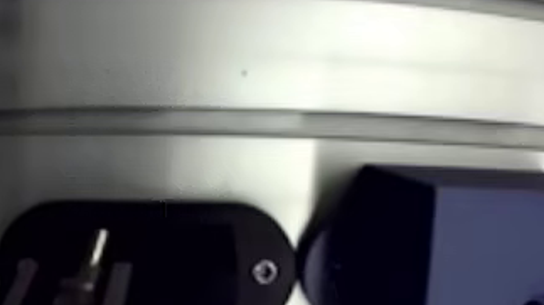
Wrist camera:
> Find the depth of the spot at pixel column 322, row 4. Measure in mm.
223 mm
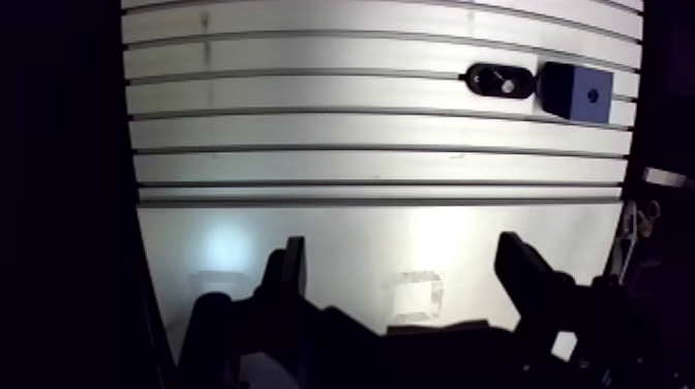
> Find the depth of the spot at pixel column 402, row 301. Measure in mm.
605 mm
